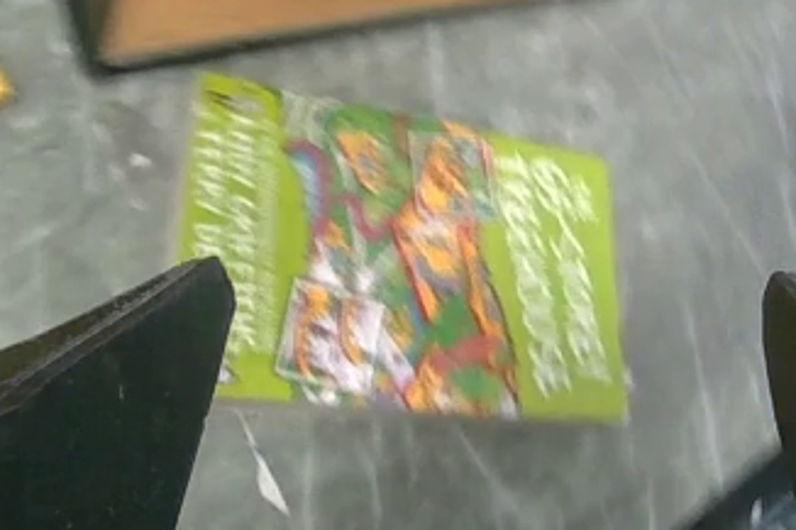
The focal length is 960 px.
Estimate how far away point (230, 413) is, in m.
0.37
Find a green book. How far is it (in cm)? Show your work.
Pixel: (421, 265)
Opposite edges: (395, 408), (419, 118)
Size in the image = √((419 - 395)² + (408 - 118)²) = 291 px
Physical size ≈ 12.8 cm
Distance from the camera = focal length × physical size / size in the image = 960 × 12.8 / 291 = 42.2 cm
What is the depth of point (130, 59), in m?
0.39
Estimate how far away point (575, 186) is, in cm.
46.1
